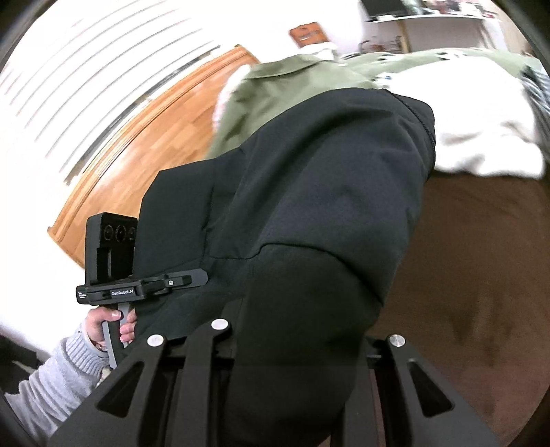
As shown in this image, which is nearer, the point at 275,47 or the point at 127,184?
the point at 127,184

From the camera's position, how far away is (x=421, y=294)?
0.727ft

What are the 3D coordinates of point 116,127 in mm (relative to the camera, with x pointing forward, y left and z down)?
(716, 764, -492)

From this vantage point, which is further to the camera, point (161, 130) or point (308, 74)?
point (161, 130)

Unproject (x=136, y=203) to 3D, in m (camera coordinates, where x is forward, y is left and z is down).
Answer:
(0.772, 0.596, -0.111)

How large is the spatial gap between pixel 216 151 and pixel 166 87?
646mm

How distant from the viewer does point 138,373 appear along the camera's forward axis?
46mm

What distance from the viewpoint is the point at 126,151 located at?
2.330ft

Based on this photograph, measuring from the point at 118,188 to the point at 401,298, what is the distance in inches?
39.36

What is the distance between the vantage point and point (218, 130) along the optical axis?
23.78 inches

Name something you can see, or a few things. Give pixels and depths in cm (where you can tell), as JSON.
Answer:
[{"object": "white garment", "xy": [481, 117]}, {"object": "wooden floor", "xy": [155, 144], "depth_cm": 78.5}]

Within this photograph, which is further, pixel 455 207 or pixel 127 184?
pixel 127 184

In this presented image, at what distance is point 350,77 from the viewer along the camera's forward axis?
16.17 inches

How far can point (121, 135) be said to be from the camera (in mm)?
680

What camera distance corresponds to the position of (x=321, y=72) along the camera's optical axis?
432 mm

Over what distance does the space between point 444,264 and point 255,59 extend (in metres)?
1.389

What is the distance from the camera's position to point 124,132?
0.687 metres

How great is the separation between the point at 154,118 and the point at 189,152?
0.250 metres
